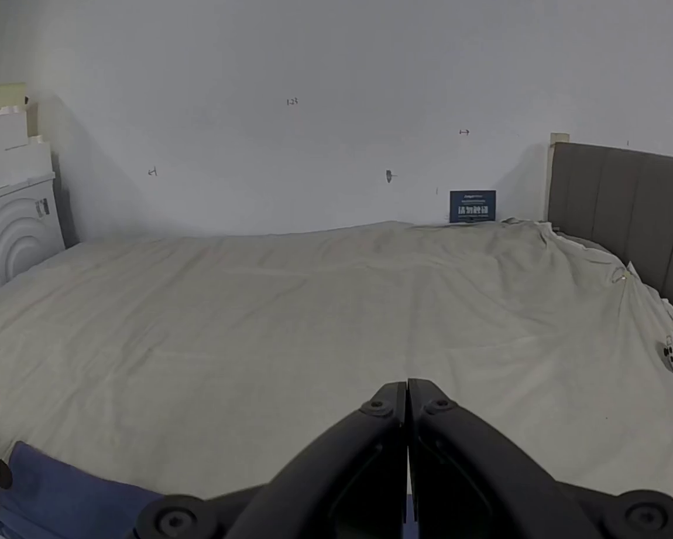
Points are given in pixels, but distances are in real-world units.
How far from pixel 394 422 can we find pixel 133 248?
1.323 m

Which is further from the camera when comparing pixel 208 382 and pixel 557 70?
pixel 557 70

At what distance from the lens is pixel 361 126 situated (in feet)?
3.519

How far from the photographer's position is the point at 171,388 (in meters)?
0.463

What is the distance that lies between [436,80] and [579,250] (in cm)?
73.1

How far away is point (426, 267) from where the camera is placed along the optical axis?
754 millimetres

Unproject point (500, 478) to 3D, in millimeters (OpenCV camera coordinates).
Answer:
(30, 44, 53)

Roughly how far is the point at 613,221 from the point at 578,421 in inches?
22.06

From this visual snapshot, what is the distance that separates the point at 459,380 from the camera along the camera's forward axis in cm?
41.8

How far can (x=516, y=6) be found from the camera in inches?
31.55

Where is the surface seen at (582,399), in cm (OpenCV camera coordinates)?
(30.4, 17.9, 32.7)

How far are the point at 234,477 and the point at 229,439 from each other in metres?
0.058

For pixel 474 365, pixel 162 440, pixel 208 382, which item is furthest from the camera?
pixel 208 382

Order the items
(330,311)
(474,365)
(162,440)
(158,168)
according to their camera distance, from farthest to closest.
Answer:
(158,168), (330,311), (474,365), (162,440)

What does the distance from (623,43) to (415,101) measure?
3.058ft

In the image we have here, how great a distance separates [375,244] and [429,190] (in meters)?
0.338

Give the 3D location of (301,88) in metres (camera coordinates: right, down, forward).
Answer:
(-0.148, -0.618, 1.048)

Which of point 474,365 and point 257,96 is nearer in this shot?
point 474,365

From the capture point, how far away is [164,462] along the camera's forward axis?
341 mm

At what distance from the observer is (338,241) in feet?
3.378

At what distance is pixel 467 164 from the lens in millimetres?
1066

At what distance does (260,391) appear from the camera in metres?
0.453
